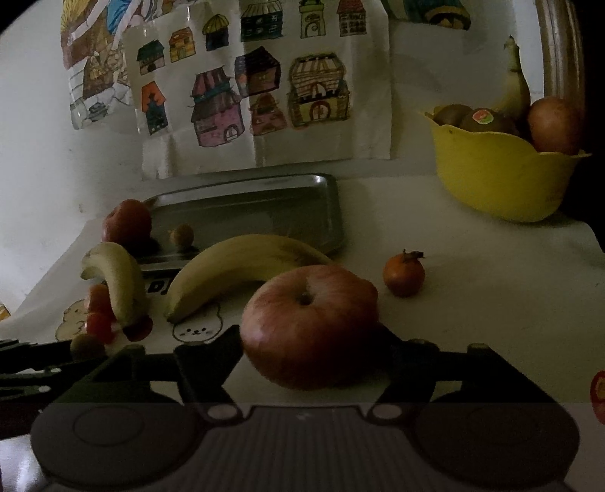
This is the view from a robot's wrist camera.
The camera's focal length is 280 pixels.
The breadth of the apple at (309,327) is about 6.0 cm.
When the tray at (299,205) and the apple at (309,327) are compared by camera distance, the farther is the tray.
The estimated distance from the tray at (299,205) to the apple at (309,327) is 24.8 cm.
